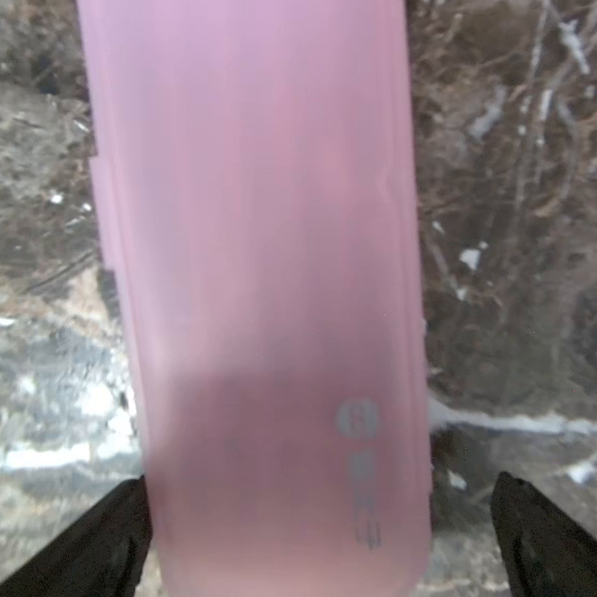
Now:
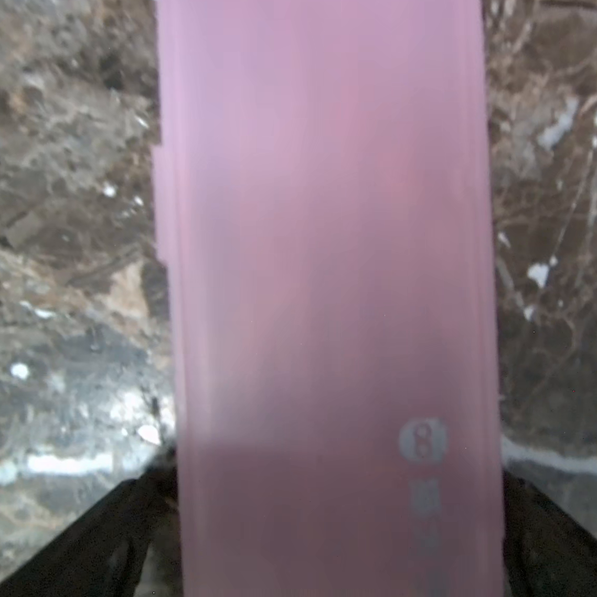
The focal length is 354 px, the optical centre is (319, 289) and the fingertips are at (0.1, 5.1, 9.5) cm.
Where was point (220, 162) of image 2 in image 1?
[156, 171]
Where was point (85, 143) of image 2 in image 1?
[26, 150]
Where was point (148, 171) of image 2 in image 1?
[90, 180]
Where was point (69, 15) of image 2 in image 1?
out of view
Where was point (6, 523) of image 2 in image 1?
out of view
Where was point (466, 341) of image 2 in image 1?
[392, 328]
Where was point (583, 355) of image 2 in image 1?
[509, 329]
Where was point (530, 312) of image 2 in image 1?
[463, 293]
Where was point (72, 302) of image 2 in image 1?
[32, 309]
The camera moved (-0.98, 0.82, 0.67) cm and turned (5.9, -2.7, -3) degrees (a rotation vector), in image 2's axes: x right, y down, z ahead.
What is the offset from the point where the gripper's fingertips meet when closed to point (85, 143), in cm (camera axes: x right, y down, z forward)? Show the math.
Same point in image 1: (26, 150)
Lens distortion: small
Corrected for the turn = (26, 150) rotated by (-5.9, 2.7, 3) degrees = (69, 181)
Parallax in y = 181 - 143 = 38 px
Pixels from centre = 181 - 289 = -108 px
Depth = (focal length * move down - pixels from centre * move ahead) / parallax = (354 * 0.82 - (-108) * 0.67) / 38 = (290.28 - (-72.36)) / 38 = 362.64 / 38 = 9.5 cm
Right of the camera ~ -6.3 cm
Down from the camera ~ -3.7 cm
From the fingertips = (right, down, depth) - fingertips = (-6.3, -3.7, 9.5) - (0.1, 5.1, 9.5) = (-6.4, -8.8, 0.0) cm
Is that point where the fingertips would close? no
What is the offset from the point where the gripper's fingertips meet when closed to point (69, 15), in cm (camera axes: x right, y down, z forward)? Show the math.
Same point in image 1: out of view, so can't triangulate
Estimated depth ~ 9.7 cm
Right of the camera ~ -6.8 cm
Down from the camera ~ -7.0 cm
From the fingertips = (right, down, depth) - fingertips = (-6.8, -7.0, 9.7) - (0.1, 5.1, 9.5) = (-6.9, -12.1, 0.2) cm
Is that point where the fingertips would close? no
